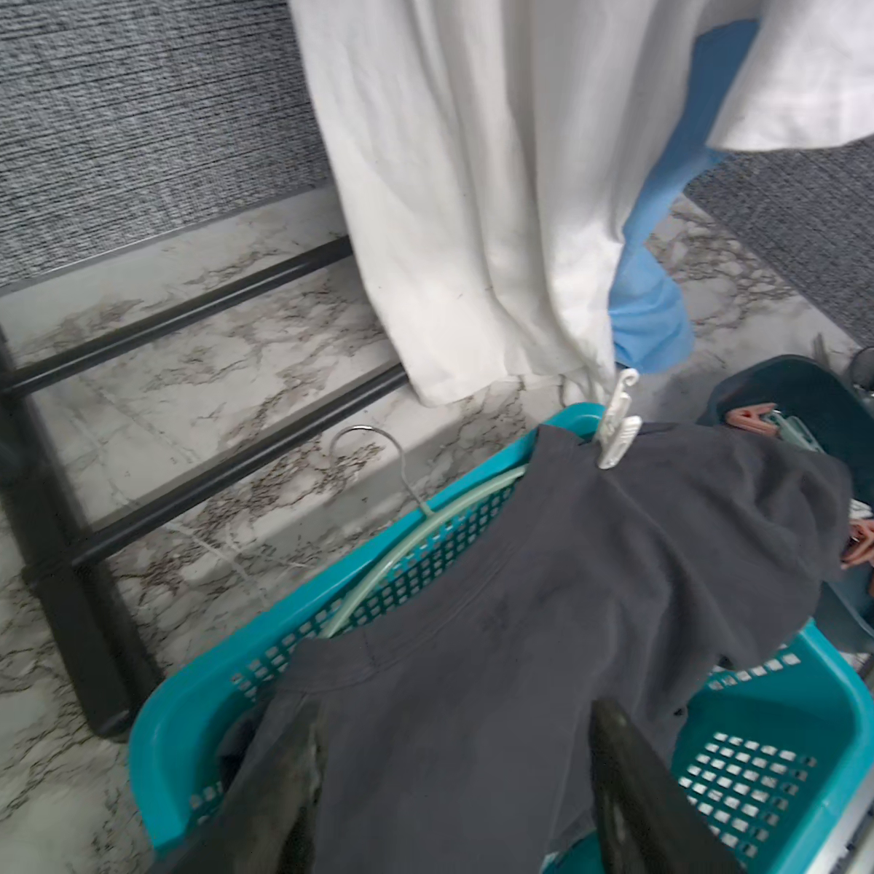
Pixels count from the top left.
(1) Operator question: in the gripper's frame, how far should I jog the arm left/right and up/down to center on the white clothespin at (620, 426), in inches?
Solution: To center the white clothespin at (620, 426) on the tool axis, the gripper moves 4.1 inches right and 1.5 inches down.
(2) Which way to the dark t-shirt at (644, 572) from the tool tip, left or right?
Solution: That's right.
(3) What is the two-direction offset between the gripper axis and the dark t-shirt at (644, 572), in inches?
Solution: The sideways and vertical offset from the gripper's axis to the dark t-shirt at (644, 572) is 4.6 inches right and 4.1 inches down.
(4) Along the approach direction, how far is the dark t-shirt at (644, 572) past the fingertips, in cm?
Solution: Around 16.4 centimeters to go.
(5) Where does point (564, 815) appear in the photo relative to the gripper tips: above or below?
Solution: Point (564, 815) appears below the gripper tips in the photo.
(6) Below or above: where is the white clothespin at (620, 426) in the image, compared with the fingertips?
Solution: The white clothespin at (620, 426) appears above the fingertips in the image.
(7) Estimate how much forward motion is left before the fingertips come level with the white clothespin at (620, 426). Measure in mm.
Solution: It's 210 millimeters.
